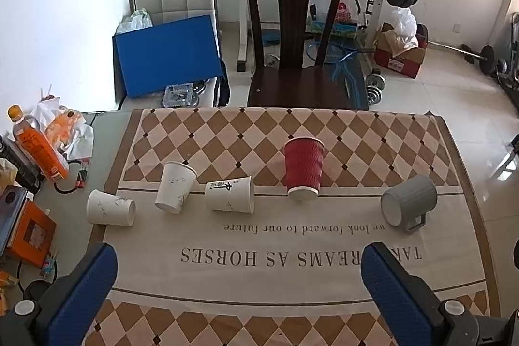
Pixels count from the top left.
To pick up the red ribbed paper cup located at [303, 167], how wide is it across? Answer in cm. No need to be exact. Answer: ~7 centimetres
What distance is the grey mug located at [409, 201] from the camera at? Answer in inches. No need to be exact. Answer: ~20 inches
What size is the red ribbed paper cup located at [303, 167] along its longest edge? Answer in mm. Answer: ~125 millimetres
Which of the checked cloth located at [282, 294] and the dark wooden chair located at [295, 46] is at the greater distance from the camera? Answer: the dark wooden chair
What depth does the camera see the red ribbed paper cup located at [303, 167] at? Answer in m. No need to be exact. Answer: ~0.57 metres
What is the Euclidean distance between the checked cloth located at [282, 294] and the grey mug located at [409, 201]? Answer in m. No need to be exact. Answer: ~0.30 metres
